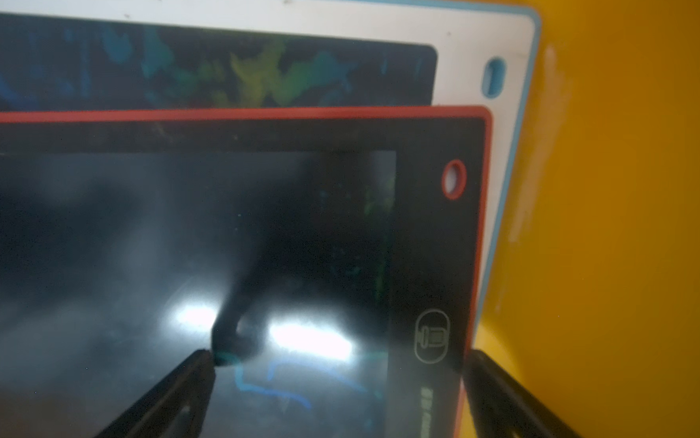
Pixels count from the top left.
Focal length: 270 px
1. Tell me if the spot at 258,202 is nearer to the camera than 5.6 cm.
no
2. How far away does the spot at 127,346 sit from the point where this was shot (centimeters)? No need to be exact.
10
3. how far apart the spot at 336,128 and the spot at 258,202
(Unit: centimeters) No need to be exact.
3
4. Estimate how far from the lens the spot at 175,297 is. (Unit: centimeters) No need to be exact.
9
